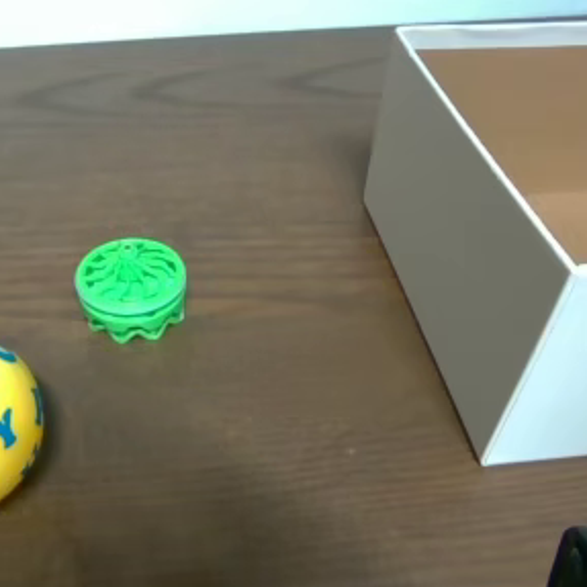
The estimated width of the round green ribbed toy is 4.9 cm.
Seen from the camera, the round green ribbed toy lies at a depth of 31.0 cm.
